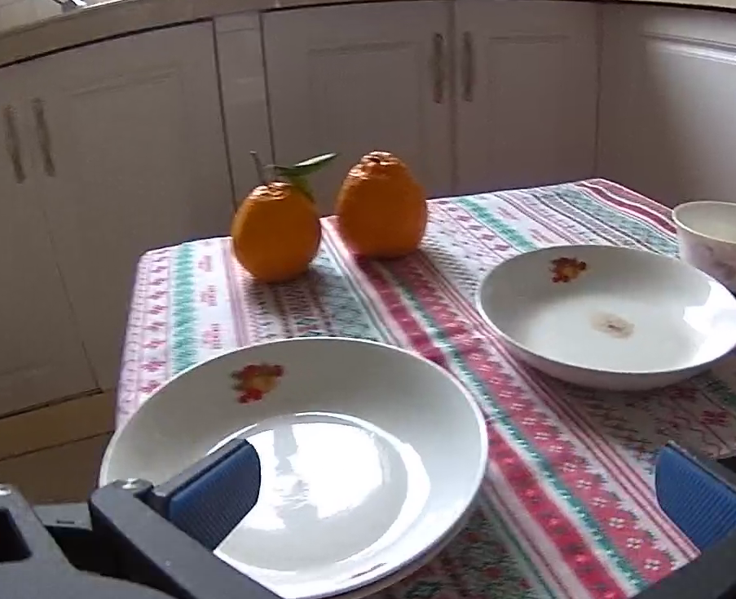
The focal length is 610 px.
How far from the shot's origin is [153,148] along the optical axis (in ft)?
3.477

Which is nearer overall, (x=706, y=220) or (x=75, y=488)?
(x=706, y=220)

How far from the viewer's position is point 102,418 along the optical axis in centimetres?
123.1

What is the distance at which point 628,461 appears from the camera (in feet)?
0.943

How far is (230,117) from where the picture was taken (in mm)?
1084

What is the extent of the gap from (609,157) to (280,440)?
1.247 metres

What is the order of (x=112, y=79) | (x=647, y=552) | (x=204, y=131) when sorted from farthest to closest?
1. (x=204, y=131)
2. (x=112, y=79)
3. (x=647, y=552)

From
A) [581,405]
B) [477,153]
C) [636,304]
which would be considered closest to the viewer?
[581,405]

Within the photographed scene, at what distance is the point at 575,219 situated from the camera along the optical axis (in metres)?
0.610

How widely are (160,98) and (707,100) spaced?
1025mm

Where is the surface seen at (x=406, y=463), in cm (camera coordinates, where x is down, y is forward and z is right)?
(8.5, 30.8, 1.9)

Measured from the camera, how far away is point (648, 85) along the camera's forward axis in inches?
44.73

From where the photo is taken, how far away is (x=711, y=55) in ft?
3.095

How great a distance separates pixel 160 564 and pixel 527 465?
25.6cm

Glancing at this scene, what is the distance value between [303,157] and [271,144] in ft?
0.228

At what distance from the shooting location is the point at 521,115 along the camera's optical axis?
49.98 inches

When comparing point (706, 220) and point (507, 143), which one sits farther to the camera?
point (507, 143)

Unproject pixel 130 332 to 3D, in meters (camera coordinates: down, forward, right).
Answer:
(0.026, 0.469, -0.195)

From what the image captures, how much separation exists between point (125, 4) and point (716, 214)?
3.152 feet

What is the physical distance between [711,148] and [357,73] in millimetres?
707

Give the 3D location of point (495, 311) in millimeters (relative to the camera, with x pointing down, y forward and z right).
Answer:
(8, 403, 86)

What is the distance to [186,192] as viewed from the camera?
111.5cm

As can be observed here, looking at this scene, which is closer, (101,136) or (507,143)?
(101,136)
